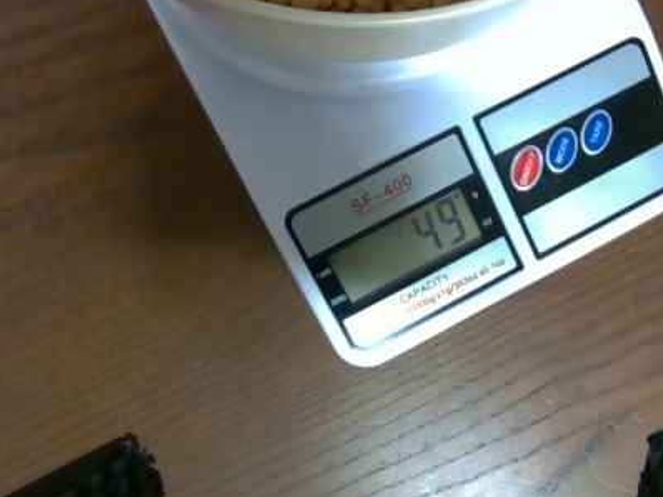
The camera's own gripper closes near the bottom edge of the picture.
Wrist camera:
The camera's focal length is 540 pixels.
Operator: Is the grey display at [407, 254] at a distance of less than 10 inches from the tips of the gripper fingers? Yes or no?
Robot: Yes.
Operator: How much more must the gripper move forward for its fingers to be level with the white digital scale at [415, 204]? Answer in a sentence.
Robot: Projected onto the approach axis, the distance from the fingertips to the white digital scale at [415, 204] comes to 10.9 centimetres.
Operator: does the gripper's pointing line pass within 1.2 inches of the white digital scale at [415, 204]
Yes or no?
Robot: Yes.
